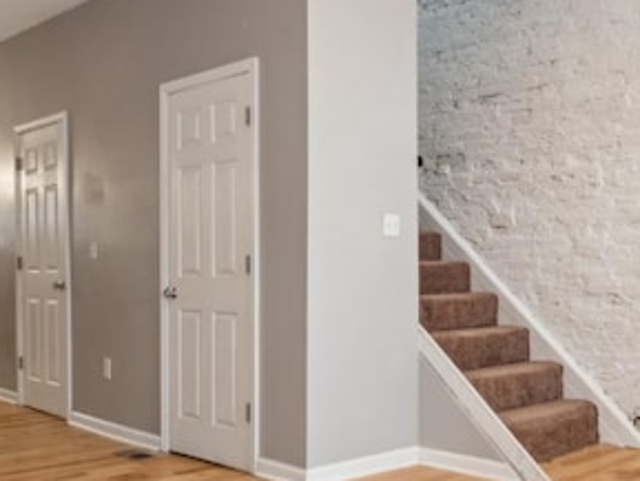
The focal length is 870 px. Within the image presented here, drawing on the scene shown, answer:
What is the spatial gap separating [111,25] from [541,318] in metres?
3.27

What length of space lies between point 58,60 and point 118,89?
0.95 metres

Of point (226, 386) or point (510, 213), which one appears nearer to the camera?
point (226, 386)

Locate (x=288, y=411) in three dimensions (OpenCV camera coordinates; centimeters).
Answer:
(-15, 81, 414)

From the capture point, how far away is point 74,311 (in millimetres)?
5904

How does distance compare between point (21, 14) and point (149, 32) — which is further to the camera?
point (21, 14)

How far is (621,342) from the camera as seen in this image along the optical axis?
4877 millimetres

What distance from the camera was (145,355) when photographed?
5167 millimetres

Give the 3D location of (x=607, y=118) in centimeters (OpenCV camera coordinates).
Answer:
(164, -70, 491)

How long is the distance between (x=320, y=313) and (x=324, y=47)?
127 cm

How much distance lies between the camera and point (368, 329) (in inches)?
170

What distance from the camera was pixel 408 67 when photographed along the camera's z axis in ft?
14.9

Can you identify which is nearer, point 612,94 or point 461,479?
point 461,479

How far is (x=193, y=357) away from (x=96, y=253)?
131 centimetres

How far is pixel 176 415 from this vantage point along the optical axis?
488cm

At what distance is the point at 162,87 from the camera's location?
5019 mm

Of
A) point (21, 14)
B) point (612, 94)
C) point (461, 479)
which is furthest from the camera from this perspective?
point (21, 14)

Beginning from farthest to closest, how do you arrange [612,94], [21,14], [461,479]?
1. [21,14]
2. [612,94]
3. [461,479]

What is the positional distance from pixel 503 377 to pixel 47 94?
3783 mm

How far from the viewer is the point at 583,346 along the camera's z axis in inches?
199

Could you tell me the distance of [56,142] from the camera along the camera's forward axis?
6142 millimetres

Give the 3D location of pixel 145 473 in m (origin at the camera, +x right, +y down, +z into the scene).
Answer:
(-0.88, 1.18, 4.42)

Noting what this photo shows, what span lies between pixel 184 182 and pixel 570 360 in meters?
2.46
